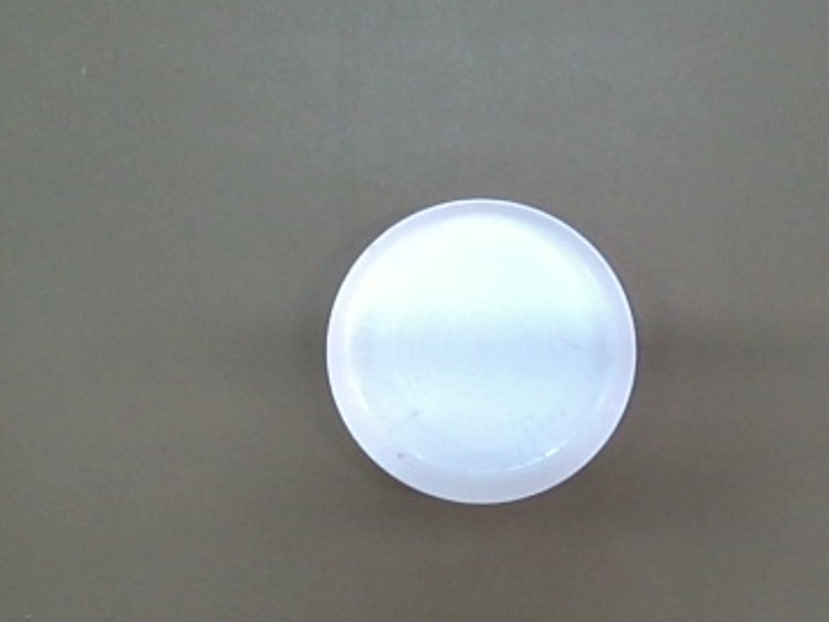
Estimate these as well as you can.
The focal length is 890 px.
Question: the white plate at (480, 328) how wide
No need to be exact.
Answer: I'd put it at 0.18 m.

